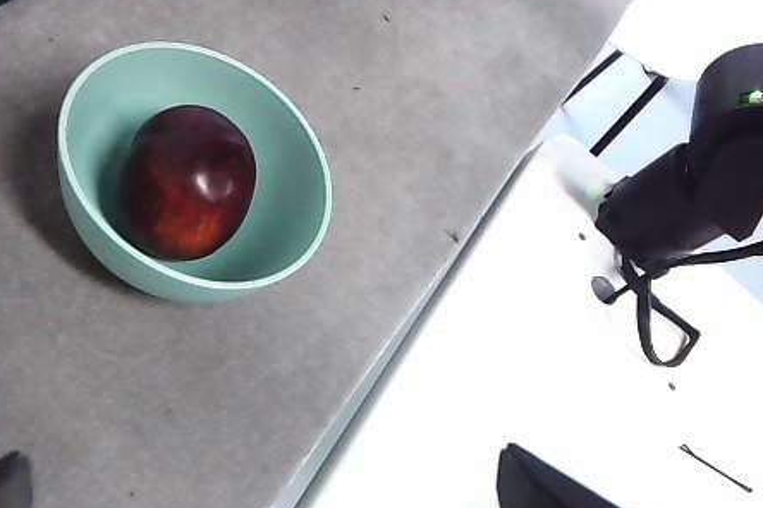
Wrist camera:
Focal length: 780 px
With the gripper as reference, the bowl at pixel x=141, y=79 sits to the left.
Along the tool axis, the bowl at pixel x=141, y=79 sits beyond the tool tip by 263 mm.
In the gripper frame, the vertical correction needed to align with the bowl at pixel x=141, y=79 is 33 mm up.
